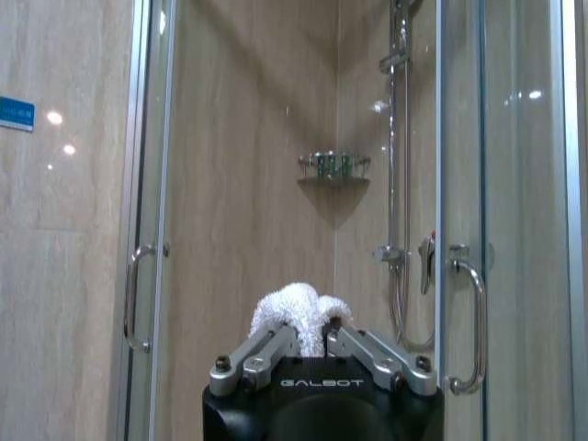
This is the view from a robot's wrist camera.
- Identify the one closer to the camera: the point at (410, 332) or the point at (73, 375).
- the point at (73, 375)
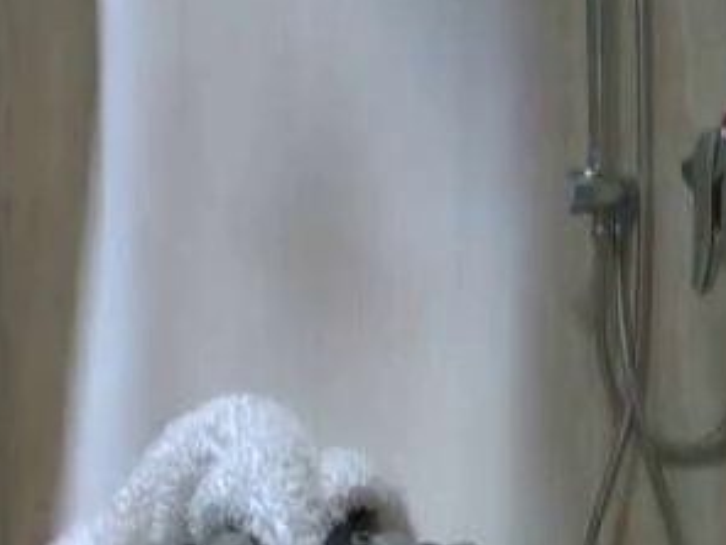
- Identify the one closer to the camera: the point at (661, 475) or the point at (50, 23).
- the point at (50, 23)
